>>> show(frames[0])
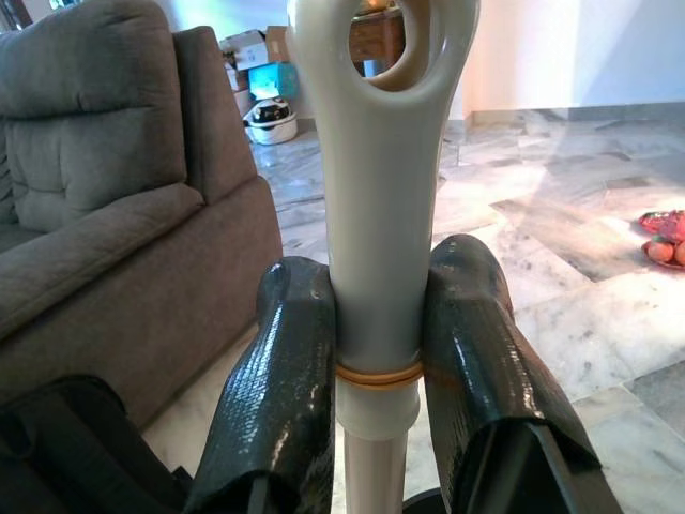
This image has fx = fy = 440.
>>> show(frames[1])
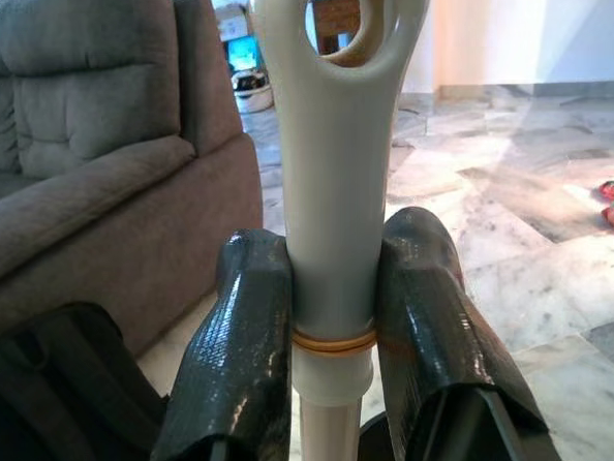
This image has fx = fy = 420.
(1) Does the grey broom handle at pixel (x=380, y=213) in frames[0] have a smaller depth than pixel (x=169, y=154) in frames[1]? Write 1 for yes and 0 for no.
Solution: 1
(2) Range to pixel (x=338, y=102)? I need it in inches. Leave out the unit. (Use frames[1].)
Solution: 2.6
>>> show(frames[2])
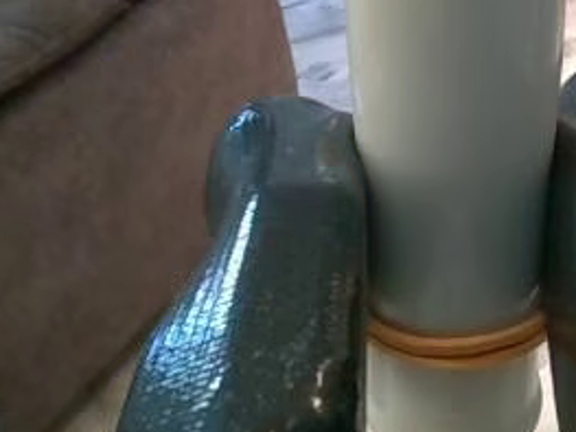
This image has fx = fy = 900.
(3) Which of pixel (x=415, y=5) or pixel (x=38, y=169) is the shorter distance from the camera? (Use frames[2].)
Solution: pixel (x=415, y=5)
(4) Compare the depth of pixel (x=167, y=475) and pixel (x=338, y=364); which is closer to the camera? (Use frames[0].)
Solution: pixel (x=338, y=364)
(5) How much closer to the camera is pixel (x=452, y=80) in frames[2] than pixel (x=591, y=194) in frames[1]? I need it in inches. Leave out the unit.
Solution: 53.5
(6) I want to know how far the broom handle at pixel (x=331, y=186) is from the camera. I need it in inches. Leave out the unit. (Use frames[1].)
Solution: 2.9
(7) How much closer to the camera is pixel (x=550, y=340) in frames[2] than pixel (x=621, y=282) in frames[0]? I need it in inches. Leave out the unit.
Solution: 43.1
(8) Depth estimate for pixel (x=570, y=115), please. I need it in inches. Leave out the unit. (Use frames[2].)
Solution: 3.5
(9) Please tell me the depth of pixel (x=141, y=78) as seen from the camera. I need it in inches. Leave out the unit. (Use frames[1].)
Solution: 36.7
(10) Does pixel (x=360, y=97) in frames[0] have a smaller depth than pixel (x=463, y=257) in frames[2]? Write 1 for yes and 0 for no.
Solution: 1
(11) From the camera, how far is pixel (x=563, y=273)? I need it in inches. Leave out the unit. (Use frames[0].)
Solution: 49.6
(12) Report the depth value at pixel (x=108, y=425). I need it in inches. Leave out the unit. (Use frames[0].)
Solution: 31.4
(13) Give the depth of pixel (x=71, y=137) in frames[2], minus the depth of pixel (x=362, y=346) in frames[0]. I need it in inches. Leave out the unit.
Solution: 34.1
